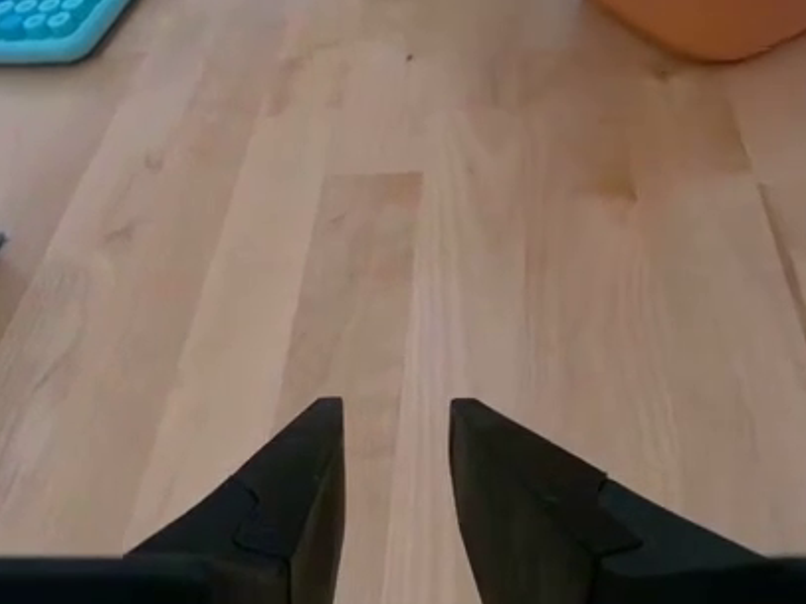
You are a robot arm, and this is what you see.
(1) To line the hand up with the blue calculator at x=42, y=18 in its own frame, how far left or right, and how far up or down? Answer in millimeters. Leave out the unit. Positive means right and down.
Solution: [-211, -96]
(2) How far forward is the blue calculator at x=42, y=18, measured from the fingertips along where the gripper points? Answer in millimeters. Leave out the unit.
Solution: 357
